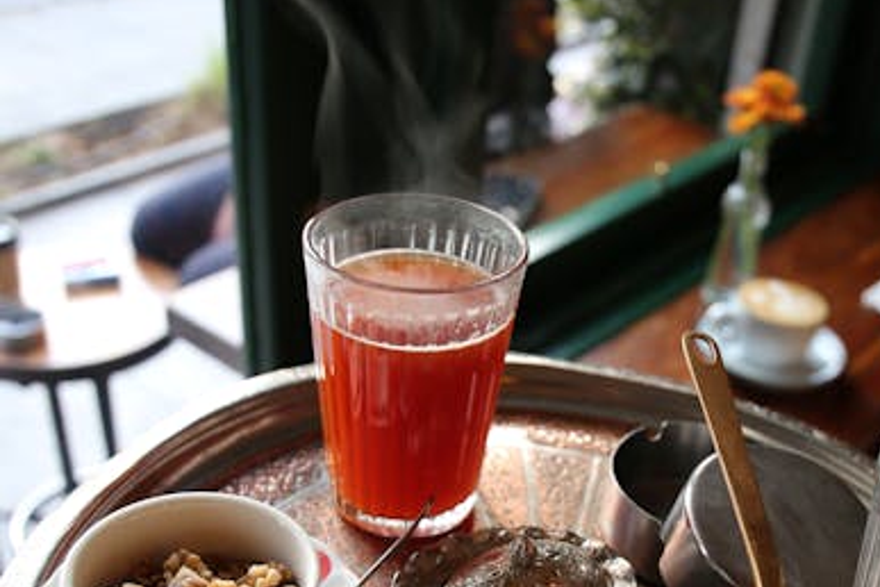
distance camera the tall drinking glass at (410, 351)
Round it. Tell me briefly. Around 52cm.
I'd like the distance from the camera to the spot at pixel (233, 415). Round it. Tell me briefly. 61cm, roughly.
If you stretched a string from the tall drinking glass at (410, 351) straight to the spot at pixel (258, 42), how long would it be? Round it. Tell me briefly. About 22cm, straight-line.
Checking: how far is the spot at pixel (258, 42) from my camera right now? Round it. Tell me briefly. Looks like 67cm.
